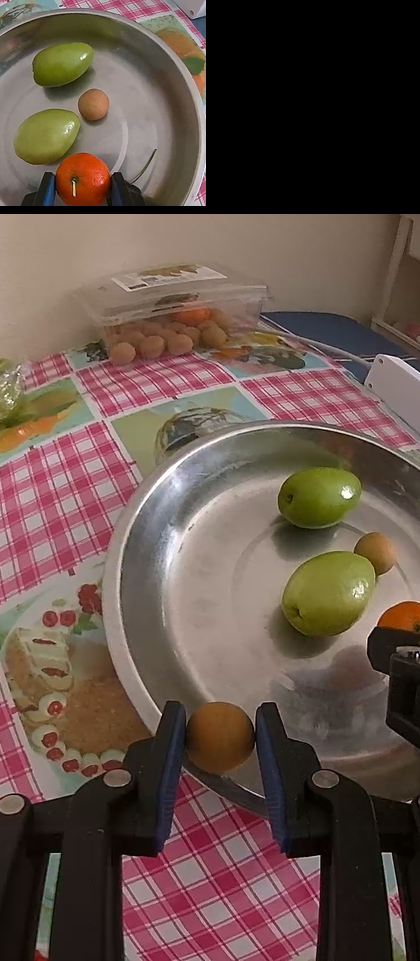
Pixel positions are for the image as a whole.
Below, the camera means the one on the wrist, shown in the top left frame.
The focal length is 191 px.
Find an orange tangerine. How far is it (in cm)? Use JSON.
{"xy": [82, 185], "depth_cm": 10.6}
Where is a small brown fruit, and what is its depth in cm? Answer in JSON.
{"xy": [92, 104], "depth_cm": 14.4}
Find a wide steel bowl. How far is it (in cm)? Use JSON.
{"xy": [190, 89], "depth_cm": 12.7}
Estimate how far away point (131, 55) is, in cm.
16.0
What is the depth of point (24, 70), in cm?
17.8
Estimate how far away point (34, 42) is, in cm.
17.2
